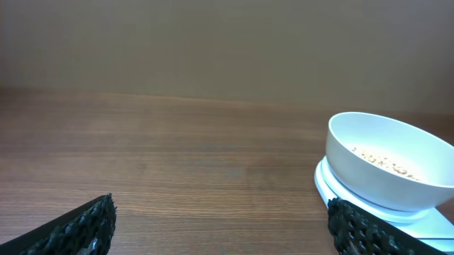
Measured in the wrist cam image, the white scale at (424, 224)'s vertical distance from the end effector's aim line is 6 in down.
Taken left-right from the claw, the white scale is located 10 in to the right.
Lining my fingers up with the white bowl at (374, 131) takes a sideways move of 9 in to the right.
